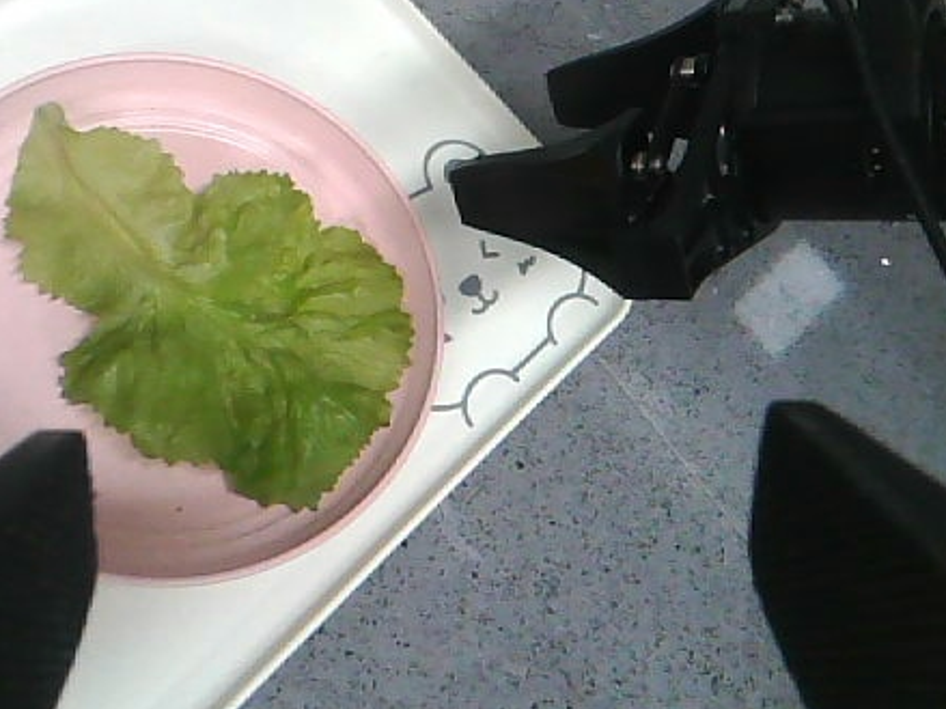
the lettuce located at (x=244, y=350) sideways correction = 5.8 cm to the left.
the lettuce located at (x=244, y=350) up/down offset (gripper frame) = 11.1 cm down.
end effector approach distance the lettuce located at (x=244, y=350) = 23.4 cm.
